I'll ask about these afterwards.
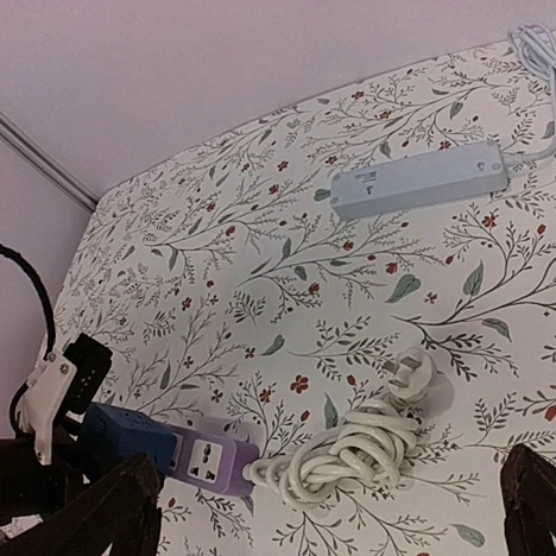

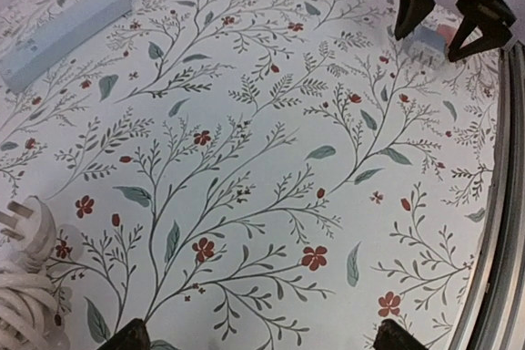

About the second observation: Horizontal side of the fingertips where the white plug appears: left
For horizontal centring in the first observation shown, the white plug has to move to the left.
